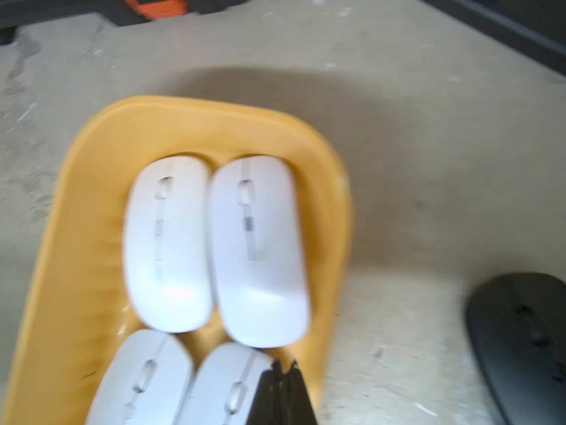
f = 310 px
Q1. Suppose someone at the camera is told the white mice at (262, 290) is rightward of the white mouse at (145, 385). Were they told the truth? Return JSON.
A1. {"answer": "yes"}

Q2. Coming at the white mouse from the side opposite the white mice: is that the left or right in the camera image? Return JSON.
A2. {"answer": "left"}

